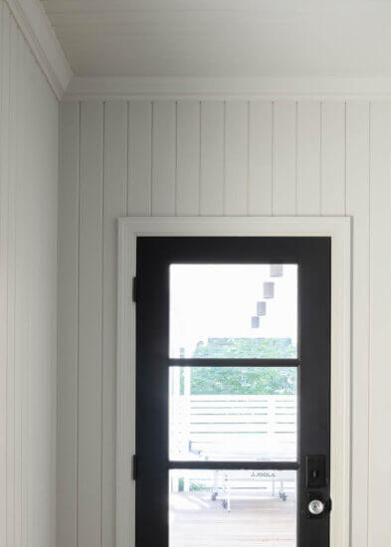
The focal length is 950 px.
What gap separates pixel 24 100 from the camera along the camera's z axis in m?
3.32

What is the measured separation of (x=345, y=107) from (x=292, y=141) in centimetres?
27

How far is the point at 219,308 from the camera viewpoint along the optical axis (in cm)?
393

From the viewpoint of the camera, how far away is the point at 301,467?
151 inches

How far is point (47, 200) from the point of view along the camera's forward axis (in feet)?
12.2

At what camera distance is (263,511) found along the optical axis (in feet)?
12.6

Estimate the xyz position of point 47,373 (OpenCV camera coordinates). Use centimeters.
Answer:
(-57, 39, 368)

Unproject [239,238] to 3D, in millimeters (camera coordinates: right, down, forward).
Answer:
(182, -146, 3944)

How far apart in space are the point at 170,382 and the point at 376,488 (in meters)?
0.95

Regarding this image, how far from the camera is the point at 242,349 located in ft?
12.8

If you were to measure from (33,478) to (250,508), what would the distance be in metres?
0.95

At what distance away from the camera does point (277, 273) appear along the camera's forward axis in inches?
155

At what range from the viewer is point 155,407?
154 inches

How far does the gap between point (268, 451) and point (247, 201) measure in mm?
1033

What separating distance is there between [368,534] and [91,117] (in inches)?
81.2

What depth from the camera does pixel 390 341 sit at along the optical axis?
12.6ft

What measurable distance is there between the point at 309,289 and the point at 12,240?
1.35 m

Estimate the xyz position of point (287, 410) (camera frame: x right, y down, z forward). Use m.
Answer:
(0.38, 0.56, 3.88)
